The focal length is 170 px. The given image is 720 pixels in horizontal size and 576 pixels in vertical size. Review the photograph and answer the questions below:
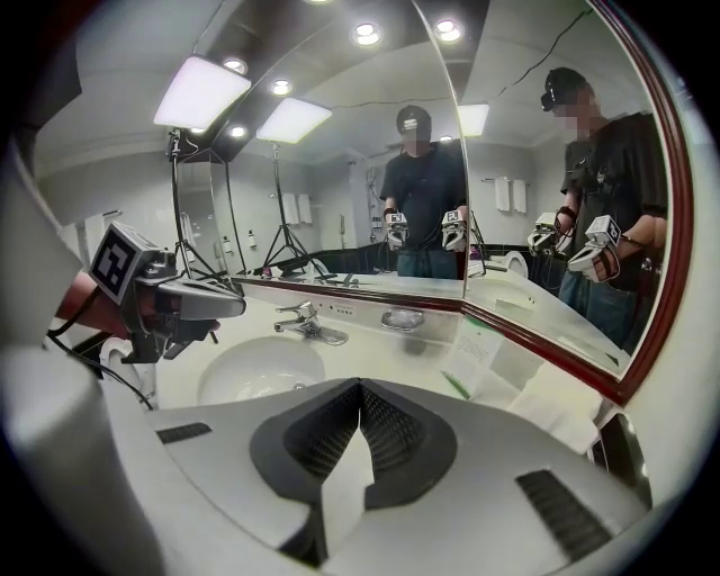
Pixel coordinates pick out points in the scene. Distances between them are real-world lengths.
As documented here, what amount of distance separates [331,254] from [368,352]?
2041mm

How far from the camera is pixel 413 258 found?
1038mm

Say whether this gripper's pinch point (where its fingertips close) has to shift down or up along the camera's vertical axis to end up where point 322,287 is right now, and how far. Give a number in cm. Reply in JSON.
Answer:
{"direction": "up", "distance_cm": 6.4}

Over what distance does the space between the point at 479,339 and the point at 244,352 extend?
2.224ft

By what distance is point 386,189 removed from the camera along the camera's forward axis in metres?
0.970

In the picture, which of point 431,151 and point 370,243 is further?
point 370,243

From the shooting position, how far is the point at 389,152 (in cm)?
171.2

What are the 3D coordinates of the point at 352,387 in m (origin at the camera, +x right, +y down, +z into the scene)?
(-0.006, 0.062, 0.099)

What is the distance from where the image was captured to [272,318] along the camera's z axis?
0.685 m

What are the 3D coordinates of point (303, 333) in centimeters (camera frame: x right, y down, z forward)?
(-20.2, 14.9, 55.7)

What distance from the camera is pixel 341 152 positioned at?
1.755 metres

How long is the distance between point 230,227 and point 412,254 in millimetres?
1624

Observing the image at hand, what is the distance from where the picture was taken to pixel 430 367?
0.362 meters

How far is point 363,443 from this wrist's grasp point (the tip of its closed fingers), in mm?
226

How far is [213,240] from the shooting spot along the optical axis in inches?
49.47

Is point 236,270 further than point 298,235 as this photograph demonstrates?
No

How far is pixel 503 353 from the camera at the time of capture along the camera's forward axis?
0.272 m

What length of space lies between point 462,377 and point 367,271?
216.9cm

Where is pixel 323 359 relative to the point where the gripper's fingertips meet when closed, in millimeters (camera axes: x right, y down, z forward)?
(-97, 134, 327)

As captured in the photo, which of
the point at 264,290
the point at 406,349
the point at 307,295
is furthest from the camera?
the point at 264,290

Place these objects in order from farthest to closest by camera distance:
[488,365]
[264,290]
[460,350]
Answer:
1. [264,290]
2. [460,350]
3. [488,365]

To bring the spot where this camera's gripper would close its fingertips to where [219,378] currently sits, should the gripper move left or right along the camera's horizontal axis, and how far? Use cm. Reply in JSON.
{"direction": "left", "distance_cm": 44.7}

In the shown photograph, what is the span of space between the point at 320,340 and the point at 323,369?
123 millimetres

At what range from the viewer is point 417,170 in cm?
80.9

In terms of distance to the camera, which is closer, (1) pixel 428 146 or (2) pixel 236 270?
(1) pixel 428 146

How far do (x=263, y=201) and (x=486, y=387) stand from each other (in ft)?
6.934

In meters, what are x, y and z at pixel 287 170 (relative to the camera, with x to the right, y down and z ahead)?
(-0.891, -1.440, 1.684)
